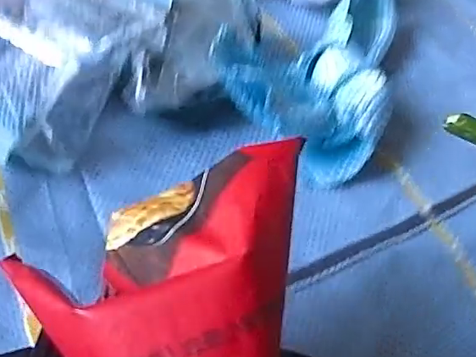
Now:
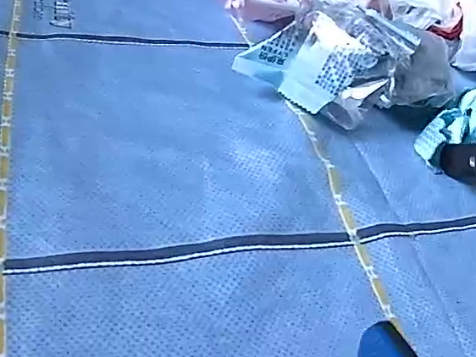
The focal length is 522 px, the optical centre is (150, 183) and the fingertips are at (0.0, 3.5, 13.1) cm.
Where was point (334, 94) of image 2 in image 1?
[18, 128]
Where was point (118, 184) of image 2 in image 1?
out of view
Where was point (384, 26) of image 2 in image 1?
out of view
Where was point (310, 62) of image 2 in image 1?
out of view
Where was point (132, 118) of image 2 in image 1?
out of view
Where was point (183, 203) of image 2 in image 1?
out of view
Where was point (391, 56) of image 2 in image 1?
[119, 38]
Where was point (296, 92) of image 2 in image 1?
out of view
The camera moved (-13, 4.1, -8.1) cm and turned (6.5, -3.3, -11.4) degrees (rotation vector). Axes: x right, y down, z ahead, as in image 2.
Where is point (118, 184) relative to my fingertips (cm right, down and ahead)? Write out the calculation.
Same point in image 1: out of view, so can't triangulate
Depth ≈ 23.1 cm
Right of the camera = (x − centre x) × depth ÷ focal length = (118 − 150) × 23.1 ÷ 522 = -1.4 cm
Down from the camera = (y − centre y) × depth ÷ focal length = (184 − 183) × 23.1 ÷ 522 = 0.0 cm
Offset = (right, down, depth) − fingertips = (-1.4, 0.0, 23.1) − (0.0, 3.5, 13.1) = (-1.4, -3.5, 10.0) cm
Between the fingers? no
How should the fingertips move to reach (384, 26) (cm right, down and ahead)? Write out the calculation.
Same point in image 1: out of view, so can't triangulate
Depth ≈ 28.0 cm
Right of the camera ≈ 14.0 cm
Down from the camera ≈ -9.4 cm
Offset = (right, down, depth) − fingertips = (14.0, -9.4, 28.0) − (0.0, 3.5, 13.1) = (14.0, -12.9, 14.9) cm
Between the fingers? no
